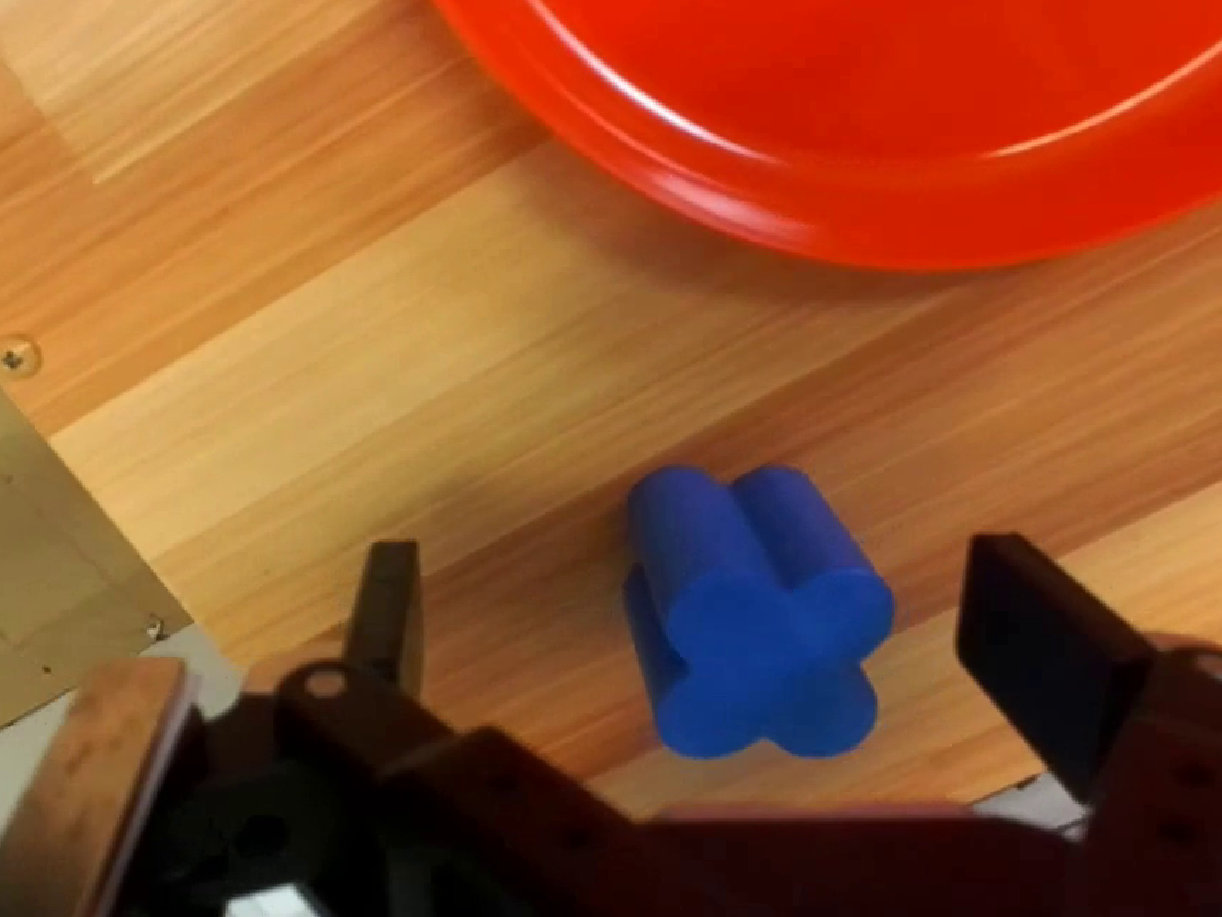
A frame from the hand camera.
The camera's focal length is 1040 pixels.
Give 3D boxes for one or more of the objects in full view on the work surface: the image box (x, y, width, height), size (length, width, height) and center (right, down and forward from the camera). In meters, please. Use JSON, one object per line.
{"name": "blue clover-shaped block", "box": [624, 467, 271, 290], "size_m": [0.035, 0.032, 0.044], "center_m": [0.021, 0.021, 0.172]}

